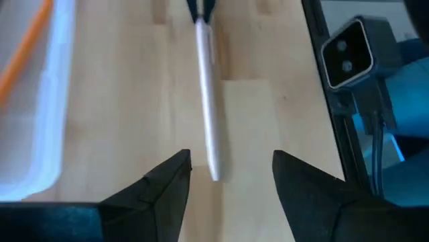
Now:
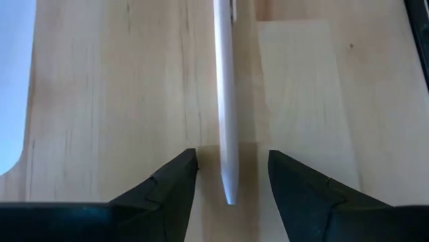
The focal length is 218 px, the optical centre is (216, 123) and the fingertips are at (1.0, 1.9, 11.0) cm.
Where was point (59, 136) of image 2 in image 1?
[84, 161]
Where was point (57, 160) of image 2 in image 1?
[82, 178]
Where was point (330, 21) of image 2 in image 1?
[270, 81]
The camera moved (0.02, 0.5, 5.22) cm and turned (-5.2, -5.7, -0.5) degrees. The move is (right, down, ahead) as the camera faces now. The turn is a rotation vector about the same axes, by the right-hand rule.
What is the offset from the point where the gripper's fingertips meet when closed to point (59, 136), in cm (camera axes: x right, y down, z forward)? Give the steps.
Same point in image 1: (84, 161)
Lens distortion: small
With the camera's turn undone = (84, 161) rotated by (5.2, 5.7, 0.5) degrees = (113, 138)
Parallax in x = 113 − 59 = 54 px
Pixels from centre = 113 − 216 = -103 px
Depth = (focal length × move right − pixels from centre × move ahead) ÷ parallax = (218 × 0.02 − (-103) × 5.22) ÷ 54 = (4.36 − (-537.66)) ÷ 54 = 542.02 ÷ 54 = 10.0 cm
Right of the camera = (x − centre x) × depth ÷ focal length = (59 − 216) × 10.0 ÷ 218 = -7.2 cm
Down from the camera = (y − centre y) × depth ÷ focal length = (136 − 123) × 10.0 ÷ 218 = 0.6 cm
Offset = (right, down, depth) − fingertips = (-7.2, 0.6, 10.0) − (1.0, 1.9, 11.0) = (-8.2, -1.3, -1.0) cm
Is that point where the fingertips would close? no
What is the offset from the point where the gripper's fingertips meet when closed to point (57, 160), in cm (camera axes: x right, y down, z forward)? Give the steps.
Same point in image 1: (82, 178)
Lens distortion: small
With the camera's turn undone = (82, 178) rotated by (5.2, 5.7, 0.5) degrees = (112, 154)
Parallax in x = 112 − 57 = 55 px
Pixels from centre = 112 − 216 = -104 px
Depth = (focal length × move right − pixels from centre × move ahead) ÷ parallax = (218 × 0.02 − (-104) × 5.22) ÷ 55 = (4.36 − (-542.88)) ÷ 55 = 547.24 ÷ 55 = 9.9 cm
Right of the camera = (x − centre x) × depth ÷ focal length = (57 − 216) × 9.9 ÷ 218 = -7.2 cm
Down from the camera = (y − centre y) × depth ÷ focal length = (160 − 123) × 9.9 ÷ 218 = 1.7 cm
Offset = (right, down, depth) − fingertips = (-7.2, 1.7, 9.9) − (1.0, 1.9, 11.0) = (-8.2, -0.2, -1.1) cm
Is that point where the fingertips would close? no
